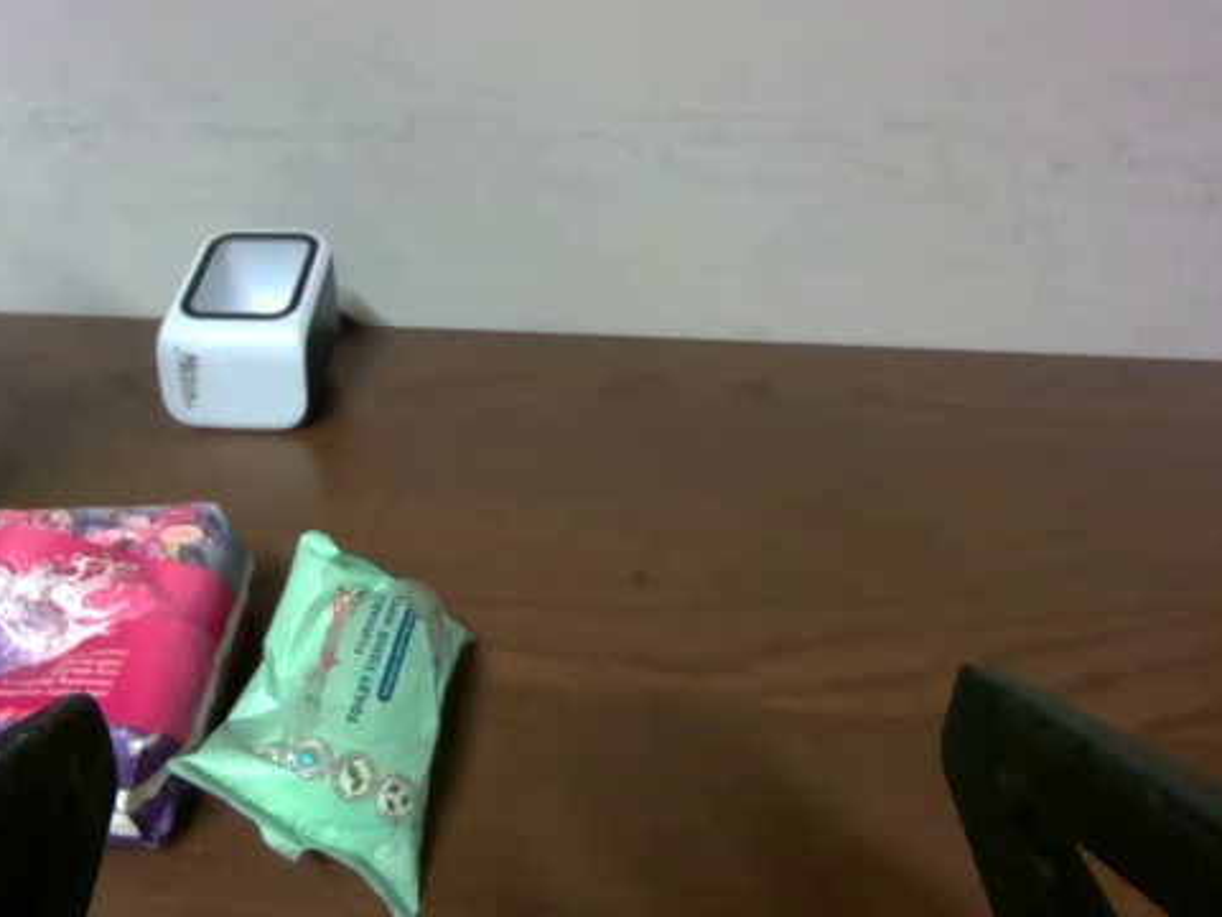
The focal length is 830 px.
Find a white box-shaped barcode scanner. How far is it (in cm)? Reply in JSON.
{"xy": [253, 319], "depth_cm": 46.3}
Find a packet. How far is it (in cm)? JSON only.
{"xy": [316, 755], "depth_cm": 24.3}
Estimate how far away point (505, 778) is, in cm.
28.0
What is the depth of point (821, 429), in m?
0.474
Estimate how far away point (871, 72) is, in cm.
48.5
